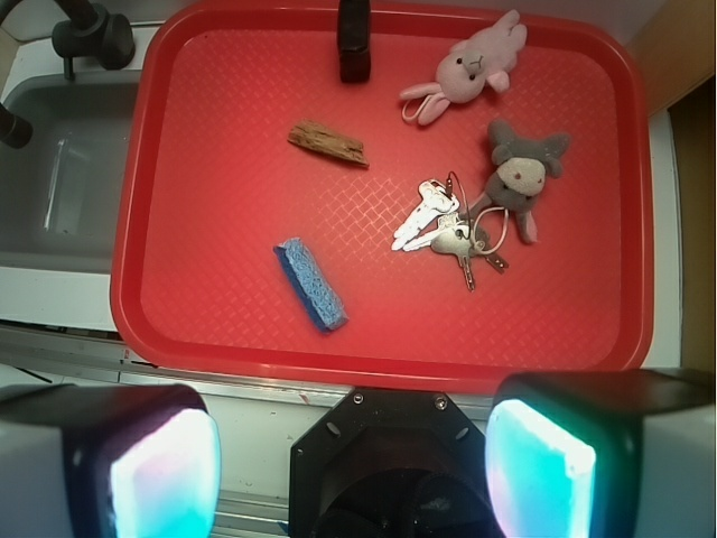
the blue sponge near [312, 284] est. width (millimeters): 23
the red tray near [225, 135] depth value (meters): 0.300
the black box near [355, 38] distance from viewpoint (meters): 0.263
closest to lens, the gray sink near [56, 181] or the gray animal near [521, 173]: gray animal
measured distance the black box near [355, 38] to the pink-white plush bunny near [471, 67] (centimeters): 8.7
